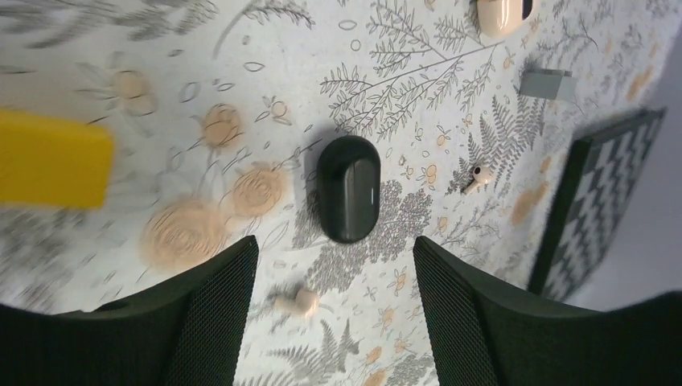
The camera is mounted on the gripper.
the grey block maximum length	4 cm
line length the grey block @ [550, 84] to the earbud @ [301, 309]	26 cm
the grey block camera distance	28 cm
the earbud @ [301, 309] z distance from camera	22 cm
